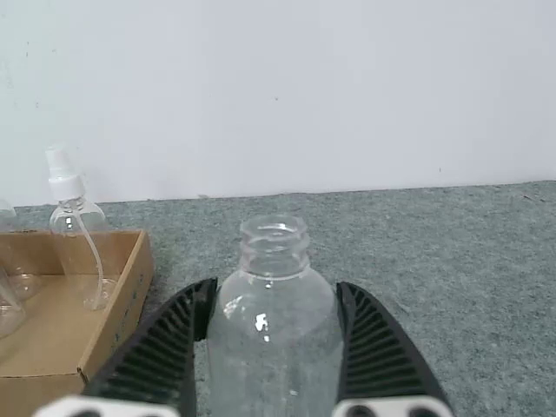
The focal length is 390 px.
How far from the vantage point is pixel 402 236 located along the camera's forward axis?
0.440 metres

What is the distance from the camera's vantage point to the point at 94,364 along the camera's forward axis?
0.249 meters

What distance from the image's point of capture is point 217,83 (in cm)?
44.3

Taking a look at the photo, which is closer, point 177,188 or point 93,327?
point 93,327

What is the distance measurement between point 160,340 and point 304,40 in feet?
1.315

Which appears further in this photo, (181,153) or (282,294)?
(181,153)

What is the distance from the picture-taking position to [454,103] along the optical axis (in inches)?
19.11

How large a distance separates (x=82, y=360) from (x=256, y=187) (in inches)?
12.31

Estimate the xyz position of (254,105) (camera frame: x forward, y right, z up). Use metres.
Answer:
(0.460, -0.037, 0.122)

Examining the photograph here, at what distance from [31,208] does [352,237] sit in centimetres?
39.5

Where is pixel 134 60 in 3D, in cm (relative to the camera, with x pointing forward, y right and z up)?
(42.1, -16.2, 15.9)

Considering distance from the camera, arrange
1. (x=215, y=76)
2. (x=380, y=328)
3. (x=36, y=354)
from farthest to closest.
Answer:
(x=215, y=76), (x=36, y=354), (x=380, y=328)

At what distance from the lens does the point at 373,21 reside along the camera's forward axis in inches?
16.84

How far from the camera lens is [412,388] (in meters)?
0.081

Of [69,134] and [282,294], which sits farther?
[69,134]

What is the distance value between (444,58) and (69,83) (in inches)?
16.54

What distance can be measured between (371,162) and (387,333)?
43.4 cm

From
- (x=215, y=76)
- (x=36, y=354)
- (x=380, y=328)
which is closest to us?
(x=380, y=328)

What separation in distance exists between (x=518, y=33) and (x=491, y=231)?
0.229 meters

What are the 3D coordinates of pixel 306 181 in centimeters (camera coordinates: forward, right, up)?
(51.7, 2.7, 3.7)

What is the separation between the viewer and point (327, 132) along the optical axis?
487mm

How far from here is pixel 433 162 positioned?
0.524m

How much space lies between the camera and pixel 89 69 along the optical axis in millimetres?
418
